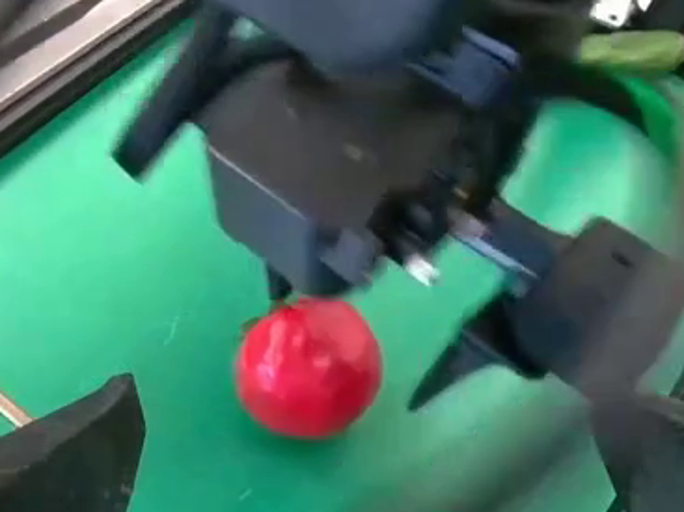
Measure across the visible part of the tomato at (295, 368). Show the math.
Actual span: about 6.6 cm
Endpoints: (235, 368), (381, 368)
Apparent span = 381 - 235 = 146 px
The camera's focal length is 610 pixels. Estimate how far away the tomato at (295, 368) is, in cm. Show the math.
Distance = focal length * actual span / apparent span = 610 * 6.6 / 146 = 27.6 cm
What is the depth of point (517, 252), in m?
0.189
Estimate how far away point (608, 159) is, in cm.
46.8
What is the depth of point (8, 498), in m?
0.067
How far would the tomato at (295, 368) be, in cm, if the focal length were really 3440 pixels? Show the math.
Distance = focal length * actual span / apparent span = 3440 * 6.6 / 146 = 155.5 cm
